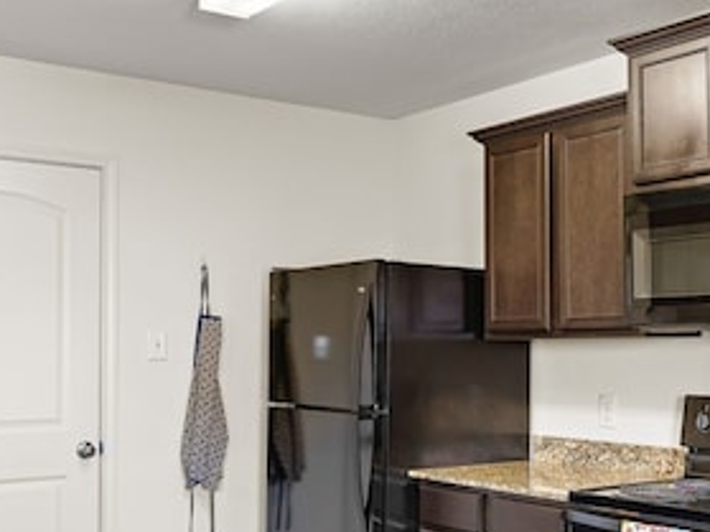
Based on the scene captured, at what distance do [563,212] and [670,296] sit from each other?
62 centimetres

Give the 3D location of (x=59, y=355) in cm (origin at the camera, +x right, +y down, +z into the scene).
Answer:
(-113, 34, 399)

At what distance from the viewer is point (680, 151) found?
308 cm

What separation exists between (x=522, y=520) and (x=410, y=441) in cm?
58

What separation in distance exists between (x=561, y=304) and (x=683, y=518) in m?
1.08

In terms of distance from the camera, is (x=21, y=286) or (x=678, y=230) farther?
(x=21, y=286)

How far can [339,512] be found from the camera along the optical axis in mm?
3844

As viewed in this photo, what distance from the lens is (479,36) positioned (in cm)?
367

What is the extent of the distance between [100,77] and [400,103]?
1278 mm

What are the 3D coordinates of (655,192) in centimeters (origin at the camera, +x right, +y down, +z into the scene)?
(91, -22, 317)

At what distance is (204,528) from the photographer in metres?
4.26

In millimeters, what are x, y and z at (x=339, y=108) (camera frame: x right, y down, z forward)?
(-67, -695, 4725)

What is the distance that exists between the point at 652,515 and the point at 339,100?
2408 millimetres

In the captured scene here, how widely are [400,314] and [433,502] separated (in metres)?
0.69

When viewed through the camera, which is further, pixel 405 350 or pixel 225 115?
pixel 225 115

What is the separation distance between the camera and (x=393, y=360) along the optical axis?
3725 mm

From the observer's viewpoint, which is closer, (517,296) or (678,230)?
(678,230)

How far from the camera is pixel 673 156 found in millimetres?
3103

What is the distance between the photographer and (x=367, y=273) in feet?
12.4

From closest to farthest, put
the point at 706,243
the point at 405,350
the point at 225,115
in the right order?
the point at 706,243 → the point at 405,350 → the point at 225,115

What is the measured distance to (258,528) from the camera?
4.41 metres

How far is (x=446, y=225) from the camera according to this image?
462 centimetres

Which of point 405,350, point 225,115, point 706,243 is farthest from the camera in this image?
point 225,115
